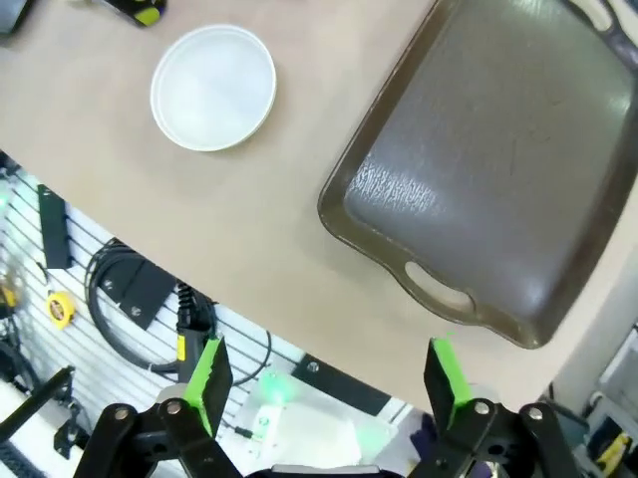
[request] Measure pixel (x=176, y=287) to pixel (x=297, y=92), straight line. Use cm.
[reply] approximately 32.8 centimeters
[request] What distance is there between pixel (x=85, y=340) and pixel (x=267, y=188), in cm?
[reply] approximately 48.7 centimeters
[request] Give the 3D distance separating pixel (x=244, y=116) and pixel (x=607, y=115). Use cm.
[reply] approximately 39.4 centimeters
